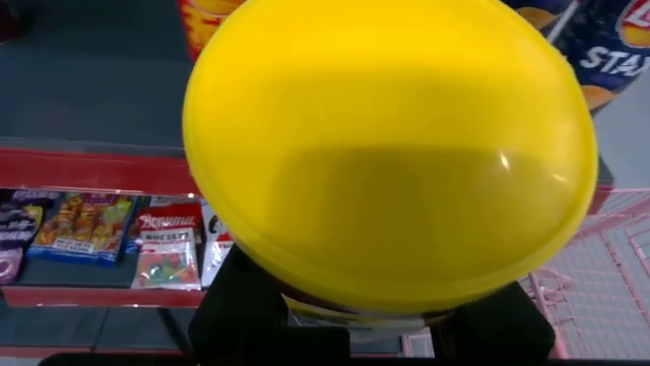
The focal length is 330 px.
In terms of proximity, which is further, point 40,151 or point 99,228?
point 99,228

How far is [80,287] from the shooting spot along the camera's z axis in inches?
24.92

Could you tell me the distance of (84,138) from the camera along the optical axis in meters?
0.311

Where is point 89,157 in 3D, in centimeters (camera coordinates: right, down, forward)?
(-20.8, -2.5, 29.9)

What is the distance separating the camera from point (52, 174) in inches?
11.93

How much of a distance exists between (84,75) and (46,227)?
458mm

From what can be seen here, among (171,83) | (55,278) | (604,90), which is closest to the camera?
(604,90)

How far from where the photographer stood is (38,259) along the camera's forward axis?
64.7 cm

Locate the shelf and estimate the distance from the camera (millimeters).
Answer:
(82, 167), 301 millimeters

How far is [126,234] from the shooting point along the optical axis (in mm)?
675

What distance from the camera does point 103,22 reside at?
42.3 cm

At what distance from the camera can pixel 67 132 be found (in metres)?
0.314

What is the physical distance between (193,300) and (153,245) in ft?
0.438

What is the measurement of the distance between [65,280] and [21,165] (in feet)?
1.473

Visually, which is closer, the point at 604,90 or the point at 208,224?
the point at 604,90

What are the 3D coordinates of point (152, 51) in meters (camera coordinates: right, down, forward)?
(-0.204, -0.160, 0.401)

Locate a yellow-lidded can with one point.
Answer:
[391, 153]

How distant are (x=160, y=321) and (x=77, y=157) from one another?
2.720ft

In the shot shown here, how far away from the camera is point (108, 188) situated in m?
0.311
